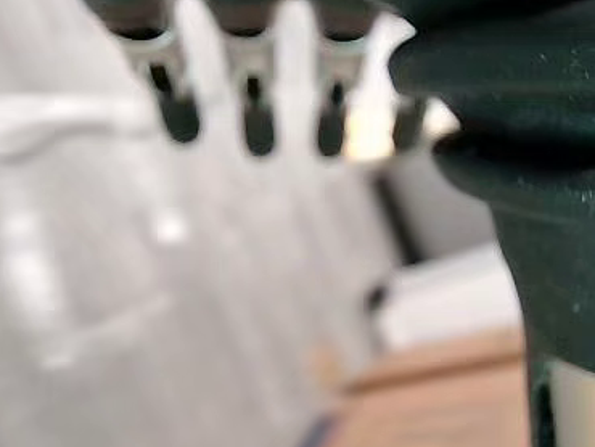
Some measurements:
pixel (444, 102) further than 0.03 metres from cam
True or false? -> true
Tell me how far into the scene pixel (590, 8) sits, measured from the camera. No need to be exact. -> 0.05 metres
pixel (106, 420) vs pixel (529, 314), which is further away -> pixel (106, 420)
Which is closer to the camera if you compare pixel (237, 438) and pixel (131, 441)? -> pixel (131, 441)
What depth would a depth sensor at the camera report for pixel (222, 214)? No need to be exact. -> 1.16 metres
